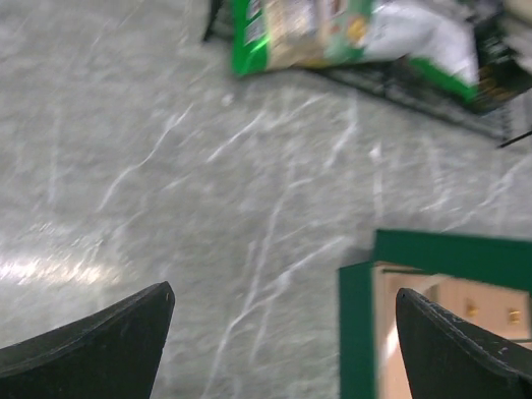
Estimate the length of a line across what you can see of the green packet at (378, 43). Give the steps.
Actual size ≈ 23.6 cm
Endpoints: (234, 26), (475, 55)
Size in pixels = √((475 - 234)² + (55 - 26)²) = 243 px
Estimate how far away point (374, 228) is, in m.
0.44
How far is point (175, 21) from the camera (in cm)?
37.4
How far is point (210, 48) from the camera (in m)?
0.39
